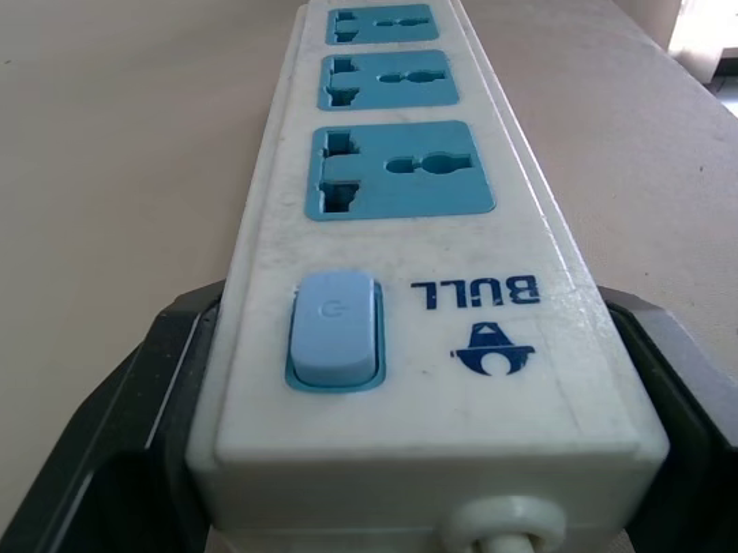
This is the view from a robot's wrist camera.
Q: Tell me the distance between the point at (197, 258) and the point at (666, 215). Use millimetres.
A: 122 millimeters
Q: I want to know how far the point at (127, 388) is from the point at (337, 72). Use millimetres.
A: 101 millimeters
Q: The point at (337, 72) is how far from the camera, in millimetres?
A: 138 millimeters
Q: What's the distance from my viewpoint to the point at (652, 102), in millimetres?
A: 186 millimeters
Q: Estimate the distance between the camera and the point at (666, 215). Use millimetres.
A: 143 millimeters
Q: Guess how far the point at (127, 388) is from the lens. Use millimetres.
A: 65 millimeters
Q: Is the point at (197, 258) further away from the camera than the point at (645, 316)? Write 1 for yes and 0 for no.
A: 1
